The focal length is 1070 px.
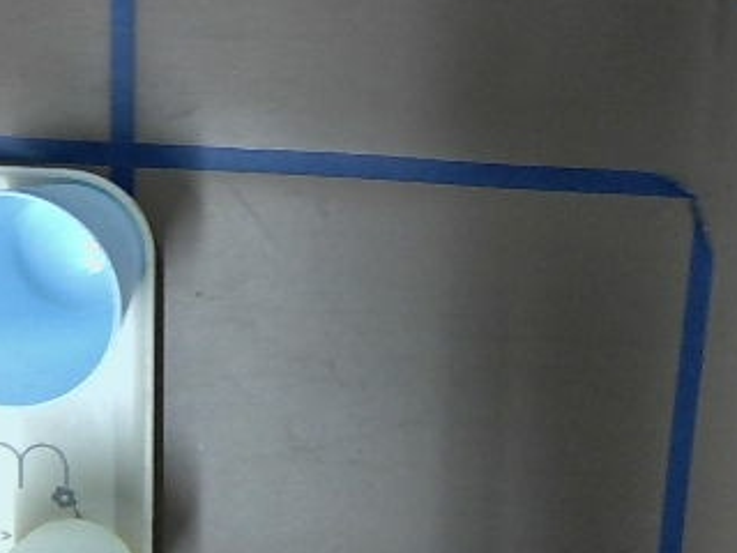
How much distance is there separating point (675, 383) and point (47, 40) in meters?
0.30

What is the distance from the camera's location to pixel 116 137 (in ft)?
1.42

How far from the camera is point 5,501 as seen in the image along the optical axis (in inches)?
18.53

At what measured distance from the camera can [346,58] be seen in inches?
16.71

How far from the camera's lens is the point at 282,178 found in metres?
0.44

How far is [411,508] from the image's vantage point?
0.47 metres

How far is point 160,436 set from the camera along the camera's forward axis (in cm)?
46.4

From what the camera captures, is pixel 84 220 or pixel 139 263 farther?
pixel 139 263

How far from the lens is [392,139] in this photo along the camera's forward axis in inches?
17.00

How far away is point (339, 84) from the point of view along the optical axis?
0.43m

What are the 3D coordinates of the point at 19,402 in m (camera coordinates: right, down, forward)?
(-0.121, 0.043, 0.375)

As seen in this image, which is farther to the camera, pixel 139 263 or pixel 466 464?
pixel 466 464

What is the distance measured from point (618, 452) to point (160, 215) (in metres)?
0.22

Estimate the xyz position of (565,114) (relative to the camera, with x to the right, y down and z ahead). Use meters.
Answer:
(0.080, -0.066, 0.429)

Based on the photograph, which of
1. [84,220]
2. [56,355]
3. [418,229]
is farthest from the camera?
[418,229]

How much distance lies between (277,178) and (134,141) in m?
0.06

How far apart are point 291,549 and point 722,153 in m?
0.25

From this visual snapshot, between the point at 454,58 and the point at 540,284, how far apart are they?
100mm

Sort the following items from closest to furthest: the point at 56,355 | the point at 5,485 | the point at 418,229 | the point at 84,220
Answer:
the point at 84,220
the point at 56,355
the point at 418,229
the point at 5,485

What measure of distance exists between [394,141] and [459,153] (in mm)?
27

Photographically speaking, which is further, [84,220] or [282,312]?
[282,312]

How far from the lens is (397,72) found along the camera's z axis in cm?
42.5

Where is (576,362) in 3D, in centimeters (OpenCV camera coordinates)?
(8.8, 3.6, 45.3)
